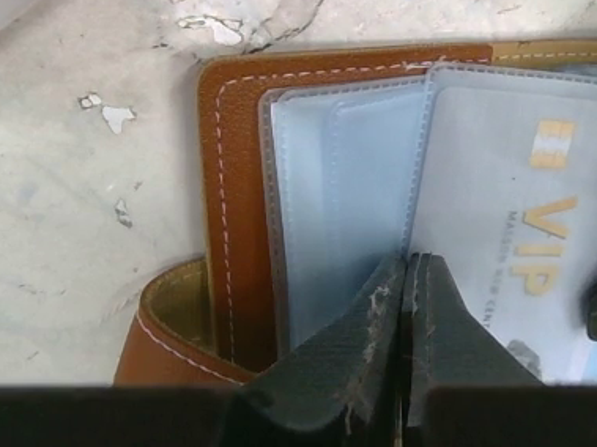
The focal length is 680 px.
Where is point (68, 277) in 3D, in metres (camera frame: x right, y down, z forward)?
(-0.040, 0.010, 0.135)

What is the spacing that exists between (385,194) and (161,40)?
0.05 meters

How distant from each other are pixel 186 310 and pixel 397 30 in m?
0.07

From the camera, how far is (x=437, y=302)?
0.11 m

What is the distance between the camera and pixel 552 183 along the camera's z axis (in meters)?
0.14

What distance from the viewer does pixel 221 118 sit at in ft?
0.40

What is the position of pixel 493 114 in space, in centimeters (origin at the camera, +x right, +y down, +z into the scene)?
(3.9, -2.2, 13.2)

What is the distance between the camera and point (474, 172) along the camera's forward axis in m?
0.14

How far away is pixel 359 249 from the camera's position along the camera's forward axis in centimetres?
14.1

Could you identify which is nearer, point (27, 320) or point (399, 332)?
point (399, 332)

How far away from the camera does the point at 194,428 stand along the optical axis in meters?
0.04

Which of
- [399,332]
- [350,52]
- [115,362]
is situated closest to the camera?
[399,332]

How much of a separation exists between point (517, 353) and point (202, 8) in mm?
107

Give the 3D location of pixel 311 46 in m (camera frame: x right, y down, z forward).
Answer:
(0.003, -0.033, 0.127)

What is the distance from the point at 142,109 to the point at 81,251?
2.9 centimetres

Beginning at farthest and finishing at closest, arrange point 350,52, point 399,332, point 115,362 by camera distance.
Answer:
point 115,362 > point 350,52 > point 399,332

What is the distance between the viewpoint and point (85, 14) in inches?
4.55

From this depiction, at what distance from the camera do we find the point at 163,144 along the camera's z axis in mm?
128

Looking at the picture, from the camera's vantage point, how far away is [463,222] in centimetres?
14.4

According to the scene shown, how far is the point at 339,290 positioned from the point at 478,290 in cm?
3.4

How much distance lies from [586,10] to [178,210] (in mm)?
95

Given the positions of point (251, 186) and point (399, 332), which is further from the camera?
point (251, 186)
